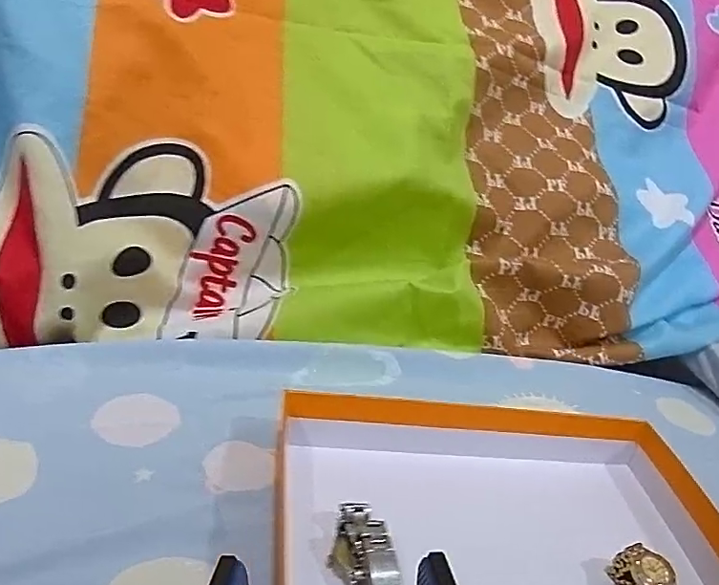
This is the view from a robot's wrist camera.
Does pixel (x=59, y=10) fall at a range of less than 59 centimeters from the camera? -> Yes
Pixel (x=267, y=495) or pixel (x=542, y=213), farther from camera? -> Pixel (x=542, y=213)
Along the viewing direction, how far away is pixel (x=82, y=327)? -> 33.1 centimeters
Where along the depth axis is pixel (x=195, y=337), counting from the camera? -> 34.4 centimeters
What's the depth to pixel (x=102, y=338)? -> 33.8 centimeters
